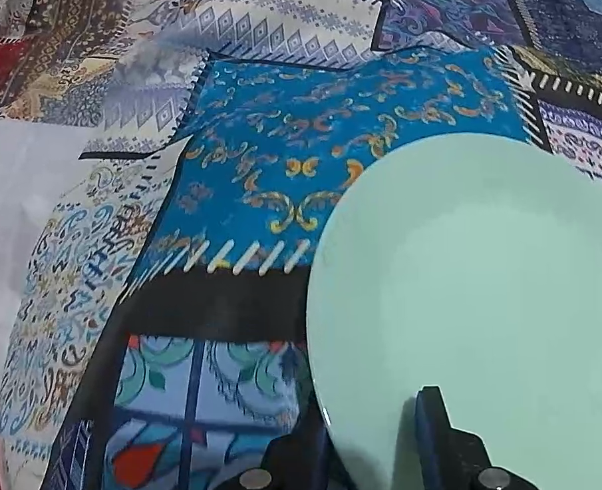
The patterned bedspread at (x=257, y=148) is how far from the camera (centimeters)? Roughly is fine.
20 cm
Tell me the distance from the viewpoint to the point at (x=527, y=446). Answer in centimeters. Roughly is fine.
11 cm
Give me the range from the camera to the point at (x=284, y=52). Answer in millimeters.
344 mm
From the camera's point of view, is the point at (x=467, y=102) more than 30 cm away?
no
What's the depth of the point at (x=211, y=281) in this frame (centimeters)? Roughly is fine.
15 cm
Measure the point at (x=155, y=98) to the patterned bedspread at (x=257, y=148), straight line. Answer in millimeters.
169 mm
